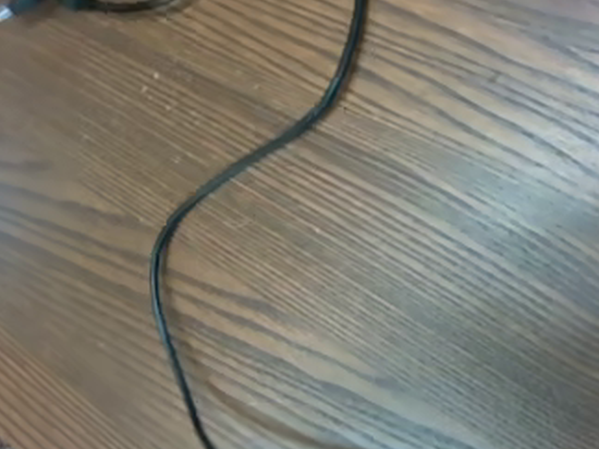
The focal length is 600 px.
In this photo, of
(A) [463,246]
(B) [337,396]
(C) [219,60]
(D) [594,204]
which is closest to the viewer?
(D) [594,204]

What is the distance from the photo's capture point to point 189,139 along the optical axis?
329 millimetres

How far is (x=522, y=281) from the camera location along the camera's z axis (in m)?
0.252

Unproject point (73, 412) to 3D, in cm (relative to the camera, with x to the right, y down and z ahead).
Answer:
(-14.4, 12.0, 37.8)

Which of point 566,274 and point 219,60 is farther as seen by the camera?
point 219,60

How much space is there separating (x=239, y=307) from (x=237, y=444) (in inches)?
2.98

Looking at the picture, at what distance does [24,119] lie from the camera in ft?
1.271

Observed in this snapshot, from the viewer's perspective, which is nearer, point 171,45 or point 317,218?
point 317,218

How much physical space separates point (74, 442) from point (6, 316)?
0.320ft

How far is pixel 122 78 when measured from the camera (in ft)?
1.146

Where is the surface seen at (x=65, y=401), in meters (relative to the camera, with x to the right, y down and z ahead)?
(-0.150, 0.114, 0.380)

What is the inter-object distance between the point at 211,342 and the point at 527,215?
0.579ft

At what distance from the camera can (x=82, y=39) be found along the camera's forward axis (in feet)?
1.190

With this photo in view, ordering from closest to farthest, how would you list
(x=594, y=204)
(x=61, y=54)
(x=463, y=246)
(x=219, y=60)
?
1. (x=594, y=204)
2. (x=463, y=246)
3. (x=219, y=60)
4. (x=61, y=54)

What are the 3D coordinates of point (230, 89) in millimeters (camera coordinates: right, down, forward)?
(-36, -70, 316)

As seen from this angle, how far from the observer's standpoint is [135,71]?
1.131ft

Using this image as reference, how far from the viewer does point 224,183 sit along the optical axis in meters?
0.320

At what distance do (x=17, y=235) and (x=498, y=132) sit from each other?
307 millimetres

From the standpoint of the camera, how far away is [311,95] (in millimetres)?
295

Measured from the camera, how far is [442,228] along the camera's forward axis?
10.52 inches

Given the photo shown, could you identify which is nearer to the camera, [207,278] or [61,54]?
[207,278]

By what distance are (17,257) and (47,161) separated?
0.226 feet

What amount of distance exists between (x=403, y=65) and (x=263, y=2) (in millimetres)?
83
